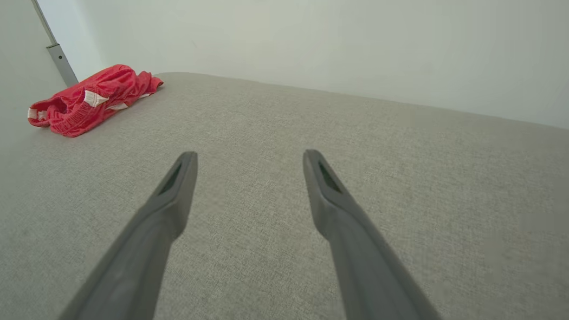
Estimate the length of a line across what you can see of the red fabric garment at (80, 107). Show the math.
Physical size ≈ 19.4 cm
Edge pixels: (42, 126), (150, 73)
Apparent size = √((150 - 42)² + (126 - 73)²) = 120 px
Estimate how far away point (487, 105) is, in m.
0.45
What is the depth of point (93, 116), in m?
0.39
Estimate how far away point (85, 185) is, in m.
0.29
